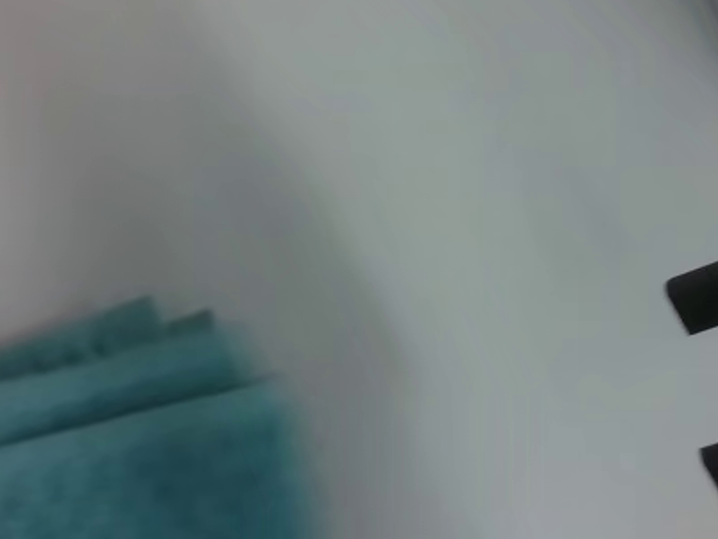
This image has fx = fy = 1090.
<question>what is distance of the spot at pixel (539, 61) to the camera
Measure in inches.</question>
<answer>12.7 inches from the camera.</answer>
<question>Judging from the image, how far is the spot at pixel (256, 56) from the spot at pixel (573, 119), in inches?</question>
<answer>roughly 4.3 inches</answer>
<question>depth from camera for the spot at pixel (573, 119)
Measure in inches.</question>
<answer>Approximately 12.8 inches.</answer>
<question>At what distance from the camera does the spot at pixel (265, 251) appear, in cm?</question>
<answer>About 24.8 centimetres.</answer>
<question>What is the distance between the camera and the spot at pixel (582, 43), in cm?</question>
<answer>It's 33.6 centimetres away.</answer>
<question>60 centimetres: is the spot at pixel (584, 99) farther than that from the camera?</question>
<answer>no</answer>
